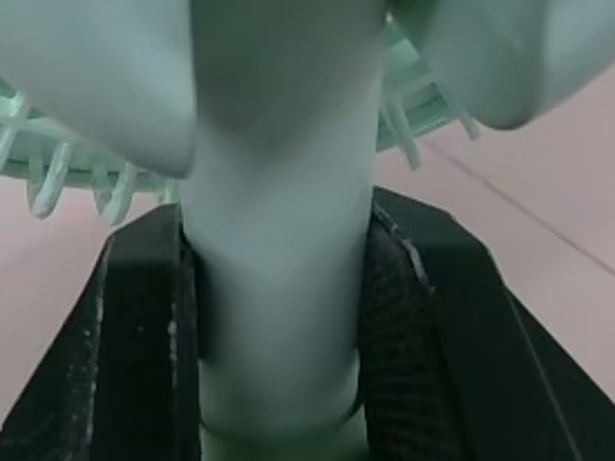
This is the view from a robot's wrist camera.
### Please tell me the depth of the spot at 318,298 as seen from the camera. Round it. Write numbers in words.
Eight centimetres.

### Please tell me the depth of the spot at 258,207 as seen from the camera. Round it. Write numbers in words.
Seven centimetres.

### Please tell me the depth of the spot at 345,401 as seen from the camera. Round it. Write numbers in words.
Nine centimetres.

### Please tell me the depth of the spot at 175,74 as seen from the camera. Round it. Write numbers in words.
Five centimetres.

